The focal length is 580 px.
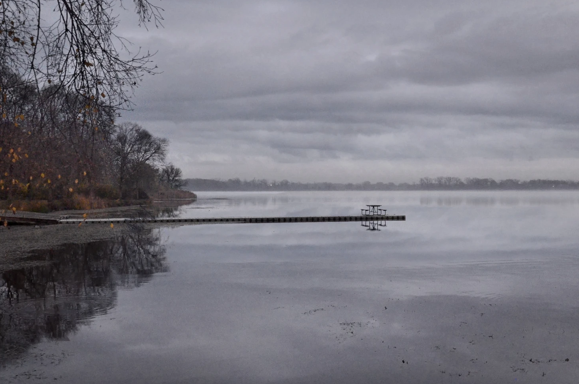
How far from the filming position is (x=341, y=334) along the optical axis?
412 inches

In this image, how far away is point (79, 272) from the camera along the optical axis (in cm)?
1809

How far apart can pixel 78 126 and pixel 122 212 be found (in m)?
48.3

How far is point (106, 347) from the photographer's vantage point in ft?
32.2

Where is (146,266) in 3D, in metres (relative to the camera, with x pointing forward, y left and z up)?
(19.59, 4.57, -2.44)

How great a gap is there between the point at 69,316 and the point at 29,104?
5.60 meters

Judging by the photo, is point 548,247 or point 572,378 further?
point 548,247

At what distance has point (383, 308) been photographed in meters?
12.6

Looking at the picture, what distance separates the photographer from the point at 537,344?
949cm

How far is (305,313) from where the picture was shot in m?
12.3

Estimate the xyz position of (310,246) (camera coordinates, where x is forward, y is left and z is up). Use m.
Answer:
(26.67, -1.01, -2.50)

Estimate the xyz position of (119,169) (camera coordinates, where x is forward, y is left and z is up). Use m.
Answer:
(67.88, 18.74, 2.53)

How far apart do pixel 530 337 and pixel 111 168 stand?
8.64 metres

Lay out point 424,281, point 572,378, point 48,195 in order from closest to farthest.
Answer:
point 572,378 < point 424,281 < point 48,195

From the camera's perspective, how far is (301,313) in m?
12.2

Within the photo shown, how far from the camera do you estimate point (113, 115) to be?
807 centimetres

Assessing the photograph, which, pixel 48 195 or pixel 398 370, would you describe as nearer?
pixel 398 370

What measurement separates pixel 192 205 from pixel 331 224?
40.5 meters

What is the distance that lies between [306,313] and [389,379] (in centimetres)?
430

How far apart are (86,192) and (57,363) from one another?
57735 millimetres

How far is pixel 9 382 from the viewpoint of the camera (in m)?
8.15

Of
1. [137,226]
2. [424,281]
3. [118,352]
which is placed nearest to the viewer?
[118,352]

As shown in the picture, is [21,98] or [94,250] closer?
[21,98]
